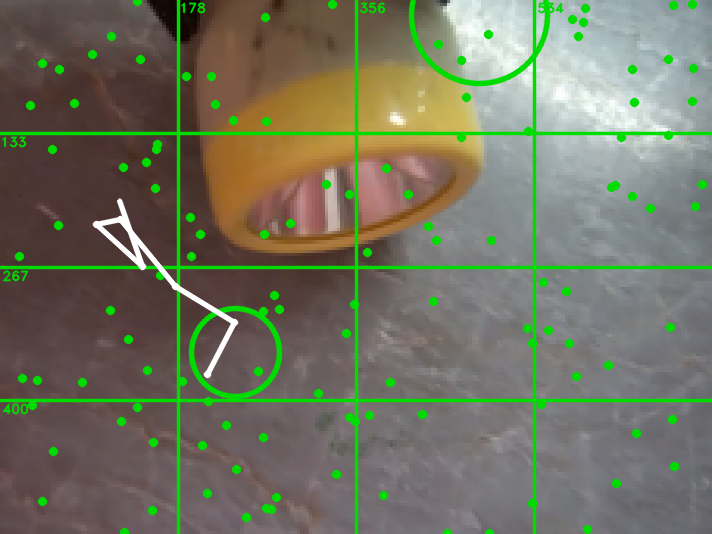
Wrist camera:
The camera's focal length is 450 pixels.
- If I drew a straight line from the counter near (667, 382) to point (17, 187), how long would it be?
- 14.9 centimeters
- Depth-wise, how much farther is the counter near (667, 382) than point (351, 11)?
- 4.1 centimeters
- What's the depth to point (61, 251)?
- 9.8 centimeters
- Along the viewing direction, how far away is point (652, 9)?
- 11.5 centimeters
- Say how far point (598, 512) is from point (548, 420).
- 1.9 centimeters
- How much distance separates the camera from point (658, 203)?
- 10.8 centimeters
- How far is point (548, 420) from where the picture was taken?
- 10.0 centimeters
